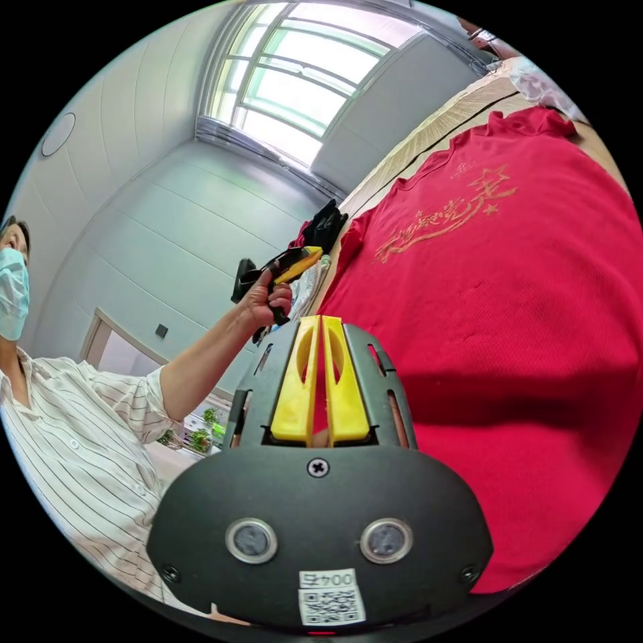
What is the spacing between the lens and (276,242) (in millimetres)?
2194

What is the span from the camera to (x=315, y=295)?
2.271 feet

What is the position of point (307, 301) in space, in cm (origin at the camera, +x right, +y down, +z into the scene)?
(-5.2, -9.7, 68.8)

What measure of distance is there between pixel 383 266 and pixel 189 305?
2.053 m

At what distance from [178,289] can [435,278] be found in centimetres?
226.4

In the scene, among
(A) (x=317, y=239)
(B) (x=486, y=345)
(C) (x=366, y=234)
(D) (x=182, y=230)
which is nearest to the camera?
(B) (x=486, y=345)

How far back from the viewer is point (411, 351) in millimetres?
194

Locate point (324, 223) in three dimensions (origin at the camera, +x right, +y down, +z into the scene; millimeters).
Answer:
(17, -564, 937)

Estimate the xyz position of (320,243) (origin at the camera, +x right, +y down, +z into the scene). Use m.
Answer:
(-0.005, -0.444, 0.943)

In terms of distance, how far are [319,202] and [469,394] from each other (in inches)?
123.04

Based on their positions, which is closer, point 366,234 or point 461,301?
point 461,301

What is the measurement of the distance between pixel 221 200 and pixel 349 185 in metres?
1.784

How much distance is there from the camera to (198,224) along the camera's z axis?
1.774 meters

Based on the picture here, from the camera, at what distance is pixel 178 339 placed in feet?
5.381

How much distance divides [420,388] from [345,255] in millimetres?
471

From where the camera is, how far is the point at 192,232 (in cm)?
174.3

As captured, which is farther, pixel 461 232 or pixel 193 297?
pixel 193 297

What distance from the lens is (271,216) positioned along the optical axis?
7.193 ft

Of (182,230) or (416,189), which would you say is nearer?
(416,189)

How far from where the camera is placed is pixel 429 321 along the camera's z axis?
193 millimetres

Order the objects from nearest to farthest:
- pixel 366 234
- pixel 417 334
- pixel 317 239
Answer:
pixel 417 334, pixel 366 234, pixel 317 239

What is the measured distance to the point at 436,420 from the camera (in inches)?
6.31

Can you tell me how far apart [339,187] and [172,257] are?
2.444m
